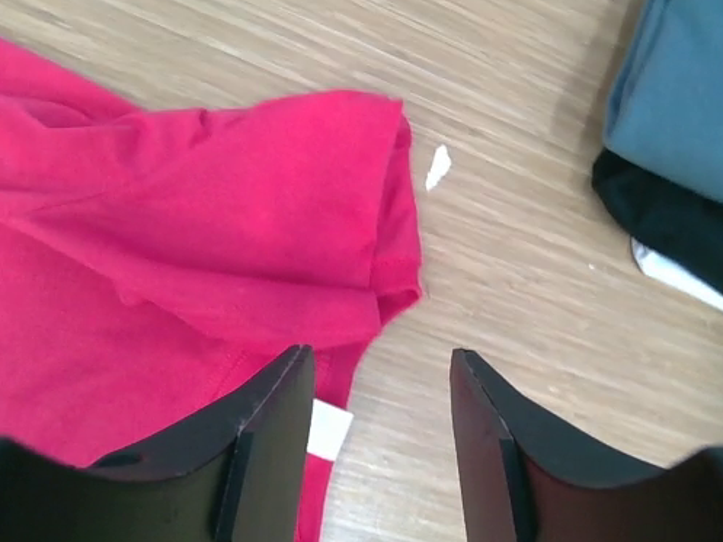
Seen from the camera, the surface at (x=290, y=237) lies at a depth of 30.9 cm.
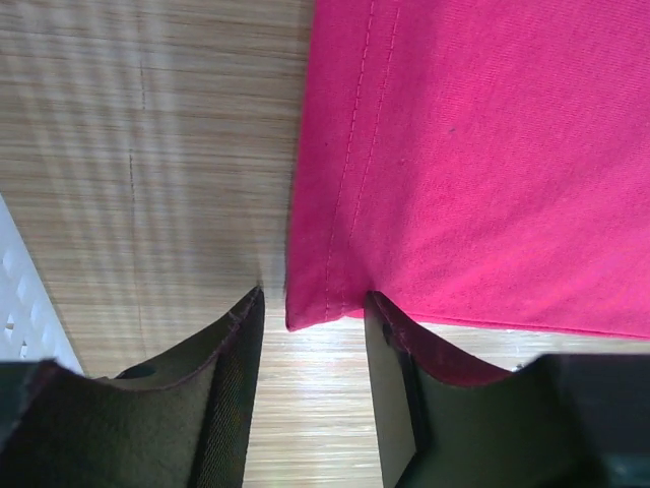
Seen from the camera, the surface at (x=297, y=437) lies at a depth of 22.7 cm.
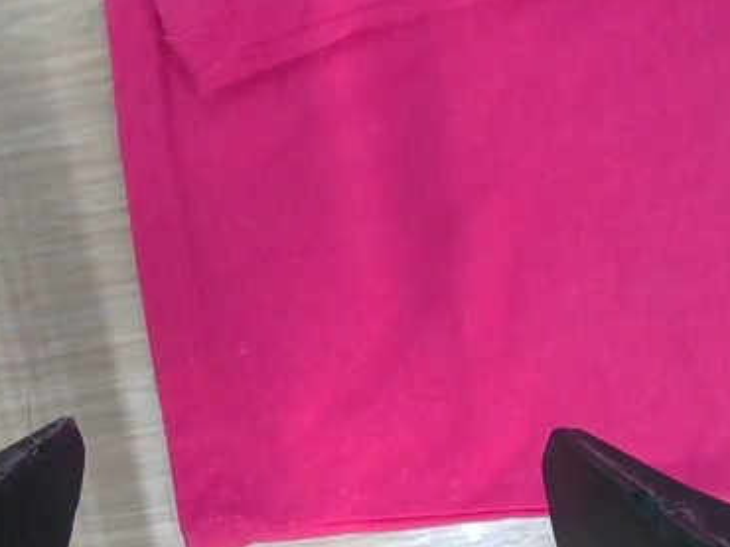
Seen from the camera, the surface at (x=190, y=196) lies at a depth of 25.7 cm.
